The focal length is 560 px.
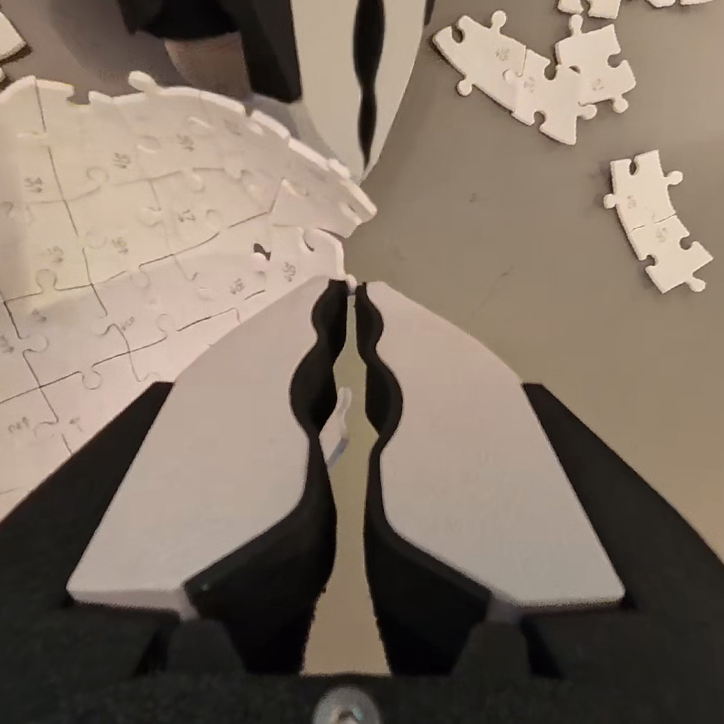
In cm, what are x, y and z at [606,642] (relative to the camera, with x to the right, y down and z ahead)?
(2.6, 2.9, 6.2)

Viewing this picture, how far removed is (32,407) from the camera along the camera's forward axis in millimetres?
159

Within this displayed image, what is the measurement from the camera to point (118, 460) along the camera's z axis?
0.080m

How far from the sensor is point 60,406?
16.5 centimetres

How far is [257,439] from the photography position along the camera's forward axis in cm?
8.3

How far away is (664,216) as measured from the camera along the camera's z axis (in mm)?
236

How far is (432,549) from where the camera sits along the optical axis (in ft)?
0.229

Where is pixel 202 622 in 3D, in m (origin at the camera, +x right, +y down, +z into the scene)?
(-0.017, 0.027, 0.061)

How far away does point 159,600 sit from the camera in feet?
0.208

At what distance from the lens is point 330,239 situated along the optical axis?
142 millimetres

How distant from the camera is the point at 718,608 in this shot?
0.065 m

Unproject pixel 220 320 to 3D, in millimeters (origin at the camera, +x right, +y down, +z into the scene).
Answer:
(-44, -13, 174)
